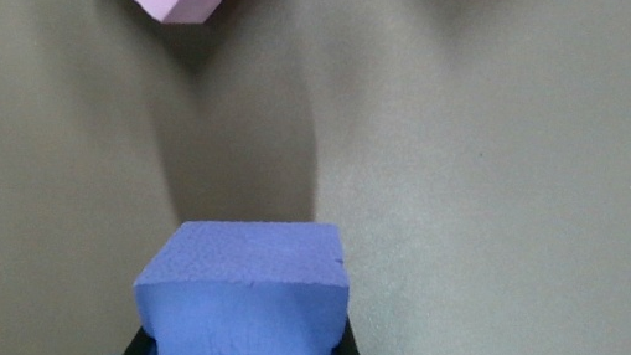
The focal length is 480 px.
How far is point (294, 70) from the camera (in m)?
0.21
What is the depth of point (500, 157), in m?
0.21
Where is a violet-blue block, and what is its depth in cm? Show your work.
Location: (241, 299)
Edges: (156, 341), (337, 341)
Size in pixels = 337 − 156 = 181 px
Real size ≈ 5.1 cm
Depth = focal length × real size / size in pixels = 480 × 5.1 / 181 = 13.5 cm
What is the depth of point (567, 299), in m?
0.23
